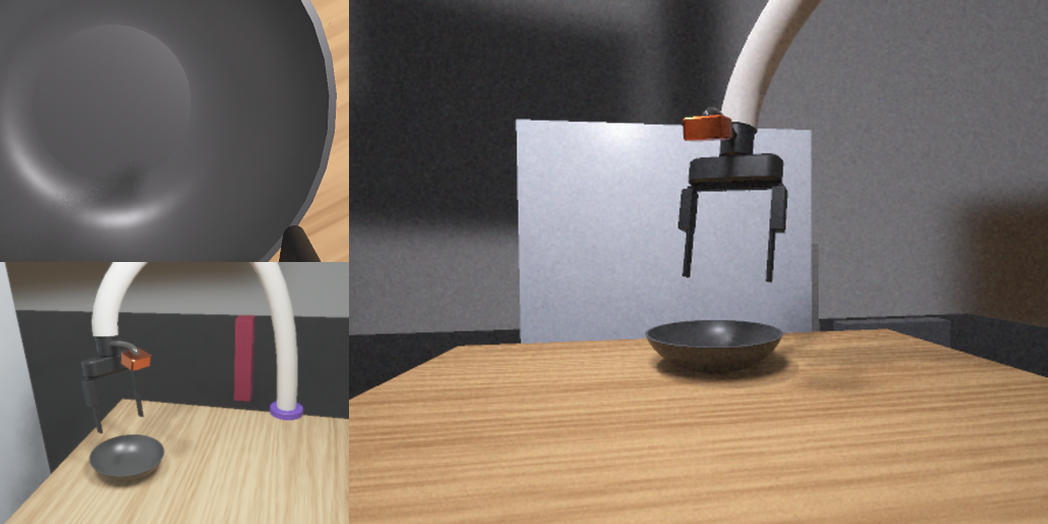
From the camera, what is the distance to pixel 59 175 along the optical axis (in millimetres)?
263

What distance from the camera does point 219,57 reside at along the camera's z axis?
25.9 centimetres

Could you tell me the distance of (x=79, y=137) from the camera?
26.1cm

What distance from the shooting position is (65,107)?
0.842ft

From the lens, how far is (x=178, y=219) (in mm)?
267

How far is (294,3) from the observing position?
22.7 centimetres
